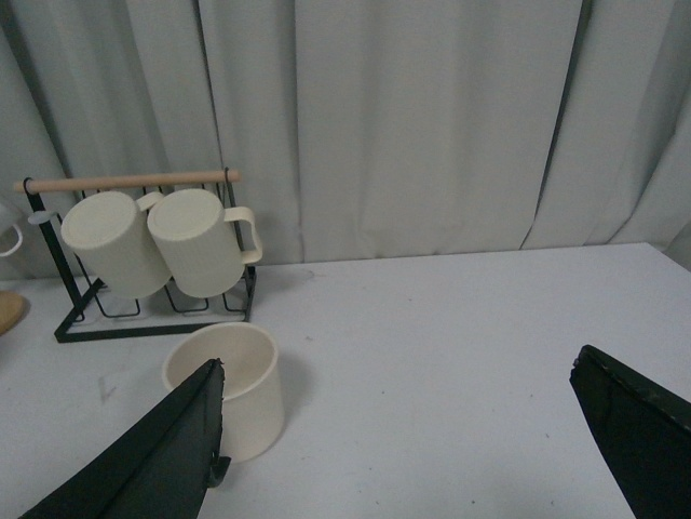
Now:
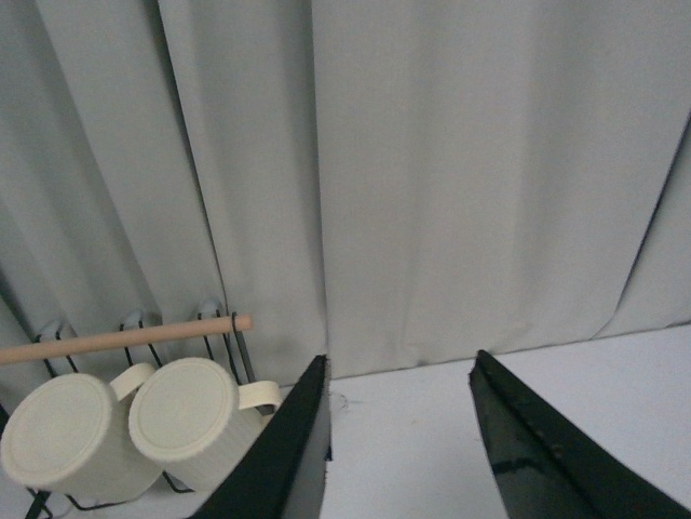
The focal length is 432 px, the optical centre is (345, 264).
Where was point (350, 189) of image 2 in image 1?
[320, 84]
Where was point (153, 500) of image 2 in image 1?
[159, 318]
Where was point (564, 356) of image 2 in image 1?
[495, 259]
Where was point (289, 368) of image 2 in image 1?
[270, 242]
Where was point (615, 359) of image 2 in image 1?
[536, 264]
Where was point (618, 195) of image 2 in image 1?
[527, 110]
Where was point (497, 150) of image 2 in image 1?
[431, 64]
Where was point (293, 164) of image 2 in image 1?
[278, 60]
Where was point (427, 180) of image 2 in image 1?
[378, 83]
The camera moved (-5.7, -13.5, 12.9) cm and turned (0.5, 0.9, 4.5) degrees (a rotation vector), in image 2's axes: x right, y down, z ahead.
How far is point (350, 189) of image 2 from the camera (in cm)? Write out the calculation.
Same point in image 1: (320, 84)
Lens distortion: small
Corrected for the turn = (320, 84) rotated by (-0.5, -0.9, -4.5) degrees = (299, 91)
Disparity in y = 91 - 189 = -98 px
Pixels from centre = 91 - 264 = -173 px
Depth = (focal length · move down - pixels from centre · move ahead) / disparity = (432 · (-13.5) - (-173) · 12.9) / (-98) = (-5832 - (-2231.7)) / (-98) = -3600.3 / (-98) = 36.7 cm
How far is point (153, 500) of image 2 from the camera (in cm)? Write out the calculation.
Same point in image 1: (159, 318)
Lens distortion: small
Corrected for the turn = (159, 318) rotated by (-0.5, -0.9, -4.5) degrees = (156, 337)
Disparity in y = 337 - 500 = -163 px
Pixels from centre = 337 - 264 = 73 px
Depth = (focal length · move down - pixels from centre · move ahead) / disparity = (432 · (-13.5) - 73 · 12.9) / (-163) = (-5832 - 941.7) / (-163) = -6773.7 / (-163) = 41.6 cm
